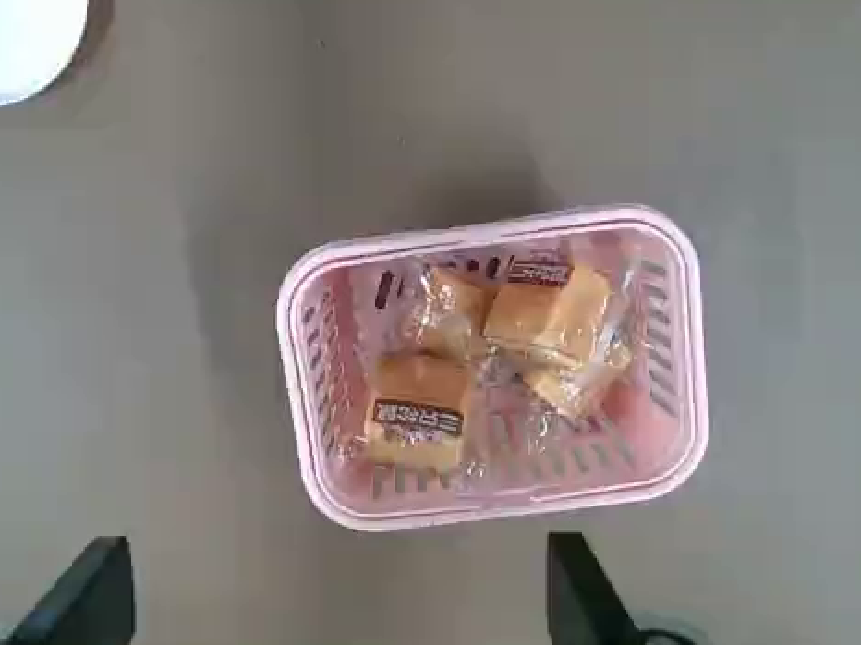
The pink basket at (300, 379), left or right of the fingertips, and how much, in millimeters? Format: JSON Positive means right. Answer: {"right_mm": -48}
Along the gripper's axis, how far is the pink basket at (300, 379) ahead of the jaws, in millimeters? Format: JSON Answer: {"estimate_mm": 314}
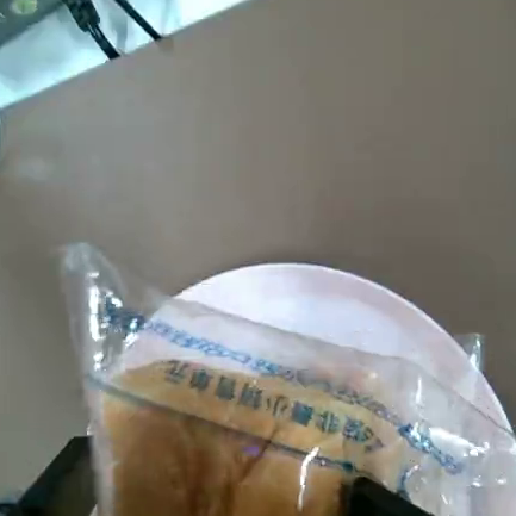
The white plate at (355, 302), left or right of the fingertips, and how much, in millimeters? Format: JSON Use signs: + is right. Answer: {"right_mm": 48}
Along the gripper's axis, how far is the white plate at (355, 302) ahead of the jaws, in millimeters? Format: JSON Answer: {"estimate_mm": 43}
